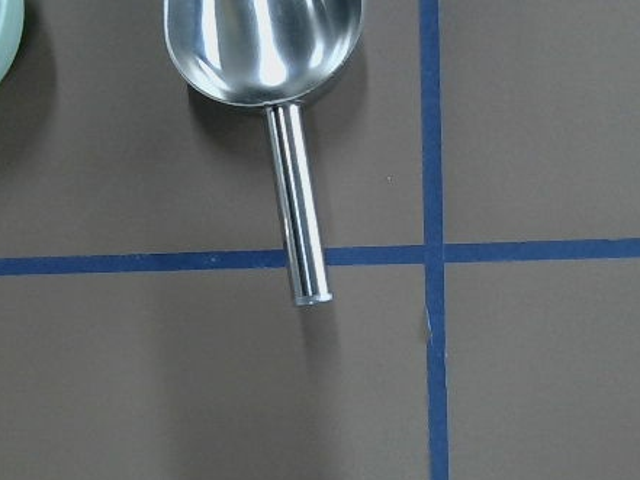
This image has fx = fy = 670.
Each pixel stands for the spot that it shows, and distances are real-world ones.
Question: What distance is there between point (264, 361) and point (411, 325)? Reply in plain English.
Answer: It comes to 3.2 inches.

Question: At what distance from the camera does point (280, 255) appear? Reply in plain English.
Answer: Around 14.2 inches.

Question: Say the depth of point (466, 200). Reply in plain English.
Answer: Its depth is about 13.9 inches.

